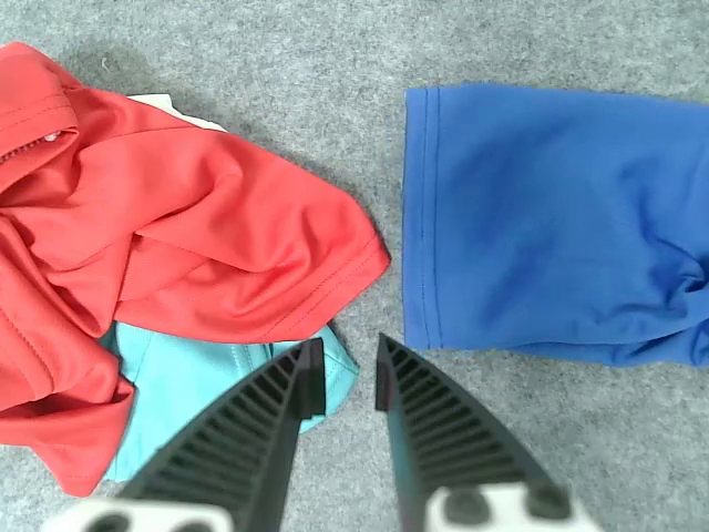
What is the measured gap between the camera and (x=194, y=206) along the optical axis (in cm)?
23.7

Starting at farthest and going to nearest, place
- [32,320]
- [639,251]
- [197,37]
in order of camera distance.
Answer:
[197,37]
[639,251]
[32,320]

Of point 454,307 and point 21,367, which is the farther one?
point 454,307

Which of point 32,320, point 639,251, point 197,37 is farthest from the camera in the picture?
point 197,37

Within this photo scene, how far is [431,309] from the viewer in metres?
0.269

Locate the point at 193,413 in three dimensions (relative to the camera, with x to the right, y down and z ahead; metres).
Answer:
(-0.083, 0.076, 0.260)

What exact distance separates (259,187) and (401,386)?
180mm

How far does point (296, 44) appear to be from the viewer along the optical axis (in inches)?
11.86

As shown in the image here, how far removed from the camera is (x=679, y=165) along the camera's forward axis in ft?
0.879

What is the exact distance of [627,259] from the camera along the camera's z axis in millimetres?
264

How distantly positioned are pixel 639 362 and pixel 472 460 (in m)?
0.220

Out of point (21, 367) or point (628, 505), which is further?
point (628, 505)

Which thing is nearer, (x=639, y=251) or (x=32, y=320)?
(x=32, y=320)

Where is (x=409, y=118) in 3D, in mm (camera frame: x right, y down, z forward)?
(31, -83, 278)

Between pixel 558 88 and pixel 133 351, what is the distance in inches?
10.66

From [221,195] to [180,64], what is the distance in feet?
0.370

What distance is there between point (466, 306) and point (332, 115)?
0.444 ft

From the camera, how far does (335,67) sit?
0.979ft

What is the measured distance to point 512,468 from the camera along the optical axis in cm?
8.3

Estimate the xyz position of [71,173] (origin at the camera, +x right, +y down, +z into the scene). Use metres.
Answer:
(-0.134, -0.045, 0.239)

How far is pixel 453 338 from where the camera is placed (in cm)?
26.5

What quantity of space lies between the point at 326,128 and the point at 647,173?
17.9 centimetres

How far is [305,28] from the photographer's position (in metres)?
0.301
